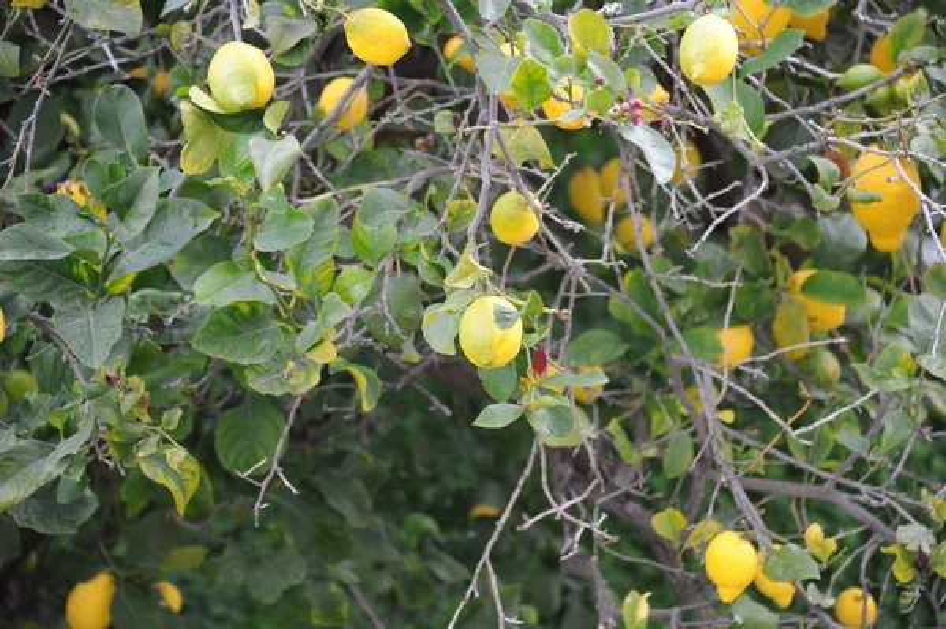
(1) Work out how far the green leaf near column 164, row 235 is from the ripe lemon near column 893, row 199.
Options: 0.78 m | 0.40 m
Solution: 0.78 m
(2) Planning a pinch grasp on the lemon hanging from branch near column 240, row 78: how wide is it?
Options: 0.16 m | 0.10 m | 0.06 m | 0.04 m
Solution: 0.06 m
(3) Find the distance between the ripe lemon near column 893, row 199 and the camera.
Options: 1.99 m | 3.90 m
Solution: 1.99 m
(4) I'm wondering whether the ripe lemon near column 893, row 199 is less wide than 0.03 m.
Options: Yes | No
Solution: No
(5) How long do you think the green leaf near column 164, row 235 is?
Options: 0.06 m | 0.18 m | 0.31 m | 0.11 m
Solution: 0.11 m
